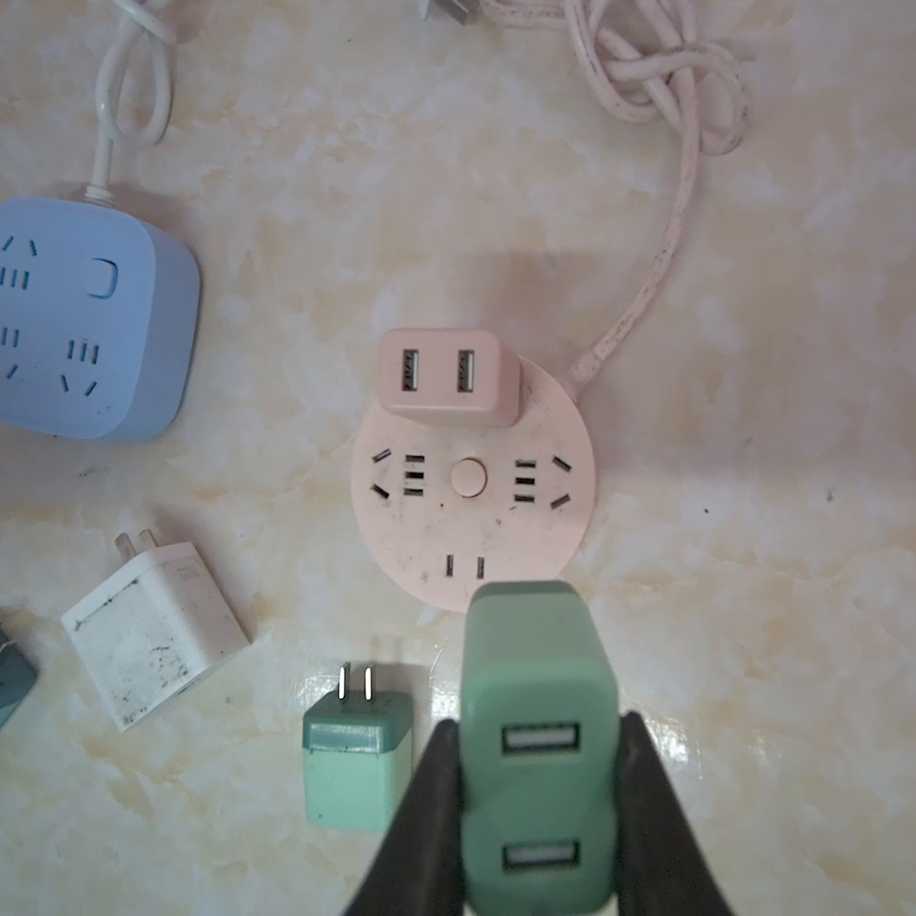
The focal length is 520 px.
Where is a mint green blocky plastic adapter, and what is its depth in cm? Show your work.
Position in the image: (540, 704)
Opposite edges: (459, 748), (617, 748)
Apparent span = 617 - 459 = 158 px
Real span ≈ 2.3 cm
Depth = focal length · real span / apparent span = 520 · 2.3 / 158 = 7.6 cm
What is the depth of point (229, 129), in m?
0.26
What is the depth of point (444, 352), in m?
0.17
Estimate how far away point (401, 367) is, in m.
0.17
